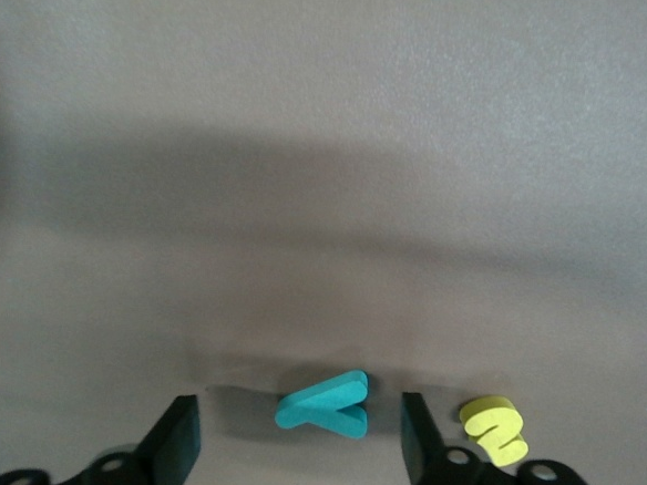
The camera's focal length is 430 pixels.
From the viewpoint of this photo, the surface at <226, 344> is one hundred fifty-one millimetres away.
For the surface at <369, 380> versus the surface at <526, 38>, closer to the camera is the surface at <526, 38>.
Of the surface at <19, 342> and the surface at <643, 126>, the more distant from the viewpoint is the surface at <19, 342>.
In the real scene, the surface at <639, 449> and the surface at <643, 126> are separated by one hundred sixteen millimetres, point to point.
